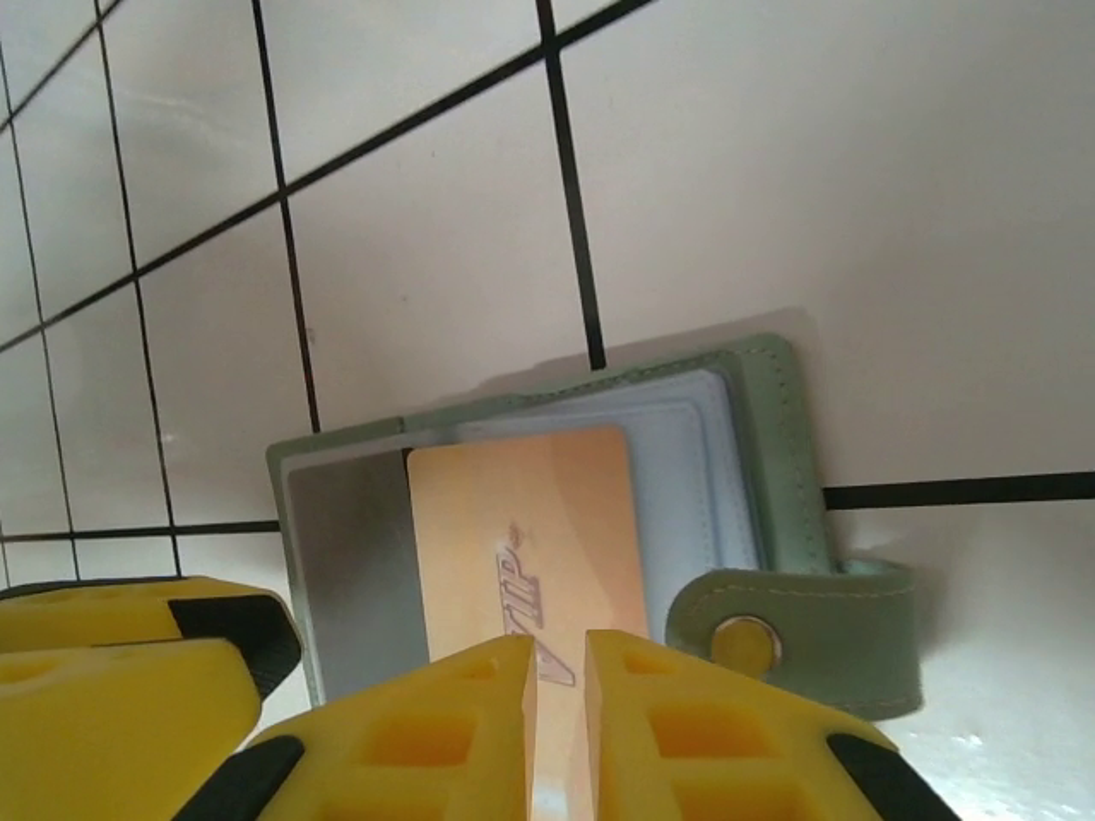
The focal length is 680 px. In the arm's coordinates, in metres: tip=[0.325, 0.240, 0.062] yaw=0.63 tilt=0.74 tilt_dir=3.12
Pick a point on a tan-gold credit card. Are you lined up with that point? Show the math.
Tan-gold credit card: pixel (526, 537)
Where the gripper would land if lowered straight down: (683, 597)
Error right in the picture ≈ -0.035 m
Error up in the picture ≈ 0.008 m
Picture right, in the arm's axes = (cos(yaw), sin(yaw)) = (cos(0.63), sin(0.63)) = (0.808, 0.589)
Picture up, in the arm's axes = (-sin(yaw), cos(yaw)) = (-0.589, 0.808)
Move = error right × picture right + error up × picture up = -0.035 × (0.808, 0.589) + 0.008 × (-0.589, 0.808) = (-0.033, -0.014) m
Target = tip + move = (0.325, 0.240) + (-0.033, -0.014) = (0.292, 0.226) m
Length of the move = √((-0.033)² + (-0.014)²) = 0.036 m
Lined up (within 0.02 m)? 0.036 ≥ 0.02, so no
